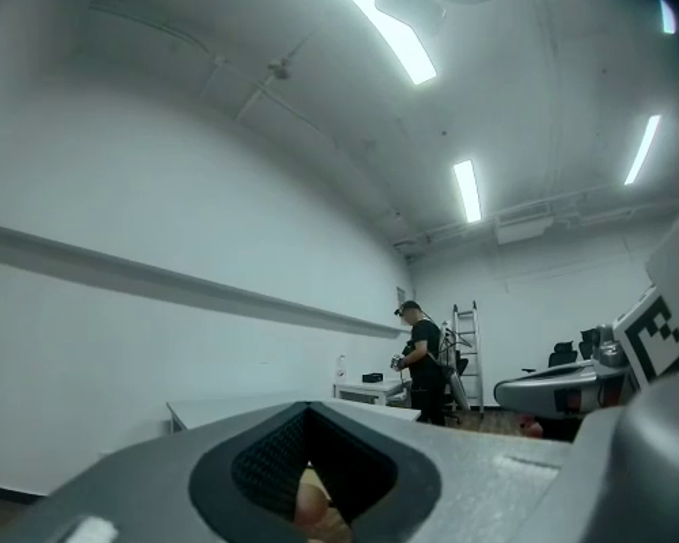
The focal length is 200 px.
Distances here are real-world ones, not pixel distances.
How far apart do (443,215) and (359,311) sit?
2.267 meters

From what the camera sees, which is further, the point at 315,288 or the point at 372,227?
the point at 372,227

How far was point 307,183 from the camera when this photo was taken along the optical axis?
212.7 cm

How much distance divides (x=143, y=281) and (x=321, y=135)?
1833 mm

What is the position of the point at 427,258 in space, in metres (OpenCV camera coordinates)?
(1.726, -0.274, 4.011)

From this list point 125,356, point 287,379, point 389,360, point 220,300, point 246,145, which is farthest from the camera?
point 389,360

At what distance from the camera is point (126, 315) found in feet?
2.271

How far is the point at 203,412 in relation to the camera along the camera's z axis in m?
0.672

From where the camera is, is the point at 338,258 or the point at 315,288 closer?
the point at 315,288

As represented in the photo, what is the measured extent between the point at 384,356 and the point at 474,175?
2427 mm

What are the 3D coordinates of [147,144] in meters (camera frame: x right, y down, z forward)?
(-1.178, -0.884, 0.885)

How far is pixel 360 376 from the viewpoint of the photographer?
213.7 centimetres

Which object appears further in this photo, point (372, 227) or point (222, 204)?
point (372, 227)

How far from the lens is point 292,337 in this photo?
1.543 metres

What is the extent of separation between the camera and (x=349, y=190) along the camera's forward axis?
2613 millimetres

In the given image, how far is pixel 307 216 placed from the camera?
1974 millimetres

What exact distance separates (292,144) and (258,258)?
4.469 feet

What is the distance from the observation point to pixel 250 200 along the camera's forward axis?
1.470 m

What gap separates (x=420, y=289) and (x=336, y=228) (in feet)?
7.772

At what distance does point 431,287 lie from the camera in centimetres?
378.2

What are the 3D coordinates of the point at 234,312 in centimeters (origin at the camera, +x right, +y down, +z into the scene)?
(-68.5, 26.3, 120.3)

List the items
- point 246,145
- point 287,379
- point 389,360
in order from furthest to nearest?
point 389,360
point 246,145
point 287,379

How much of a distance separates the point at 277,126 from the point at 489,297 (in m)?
3.814
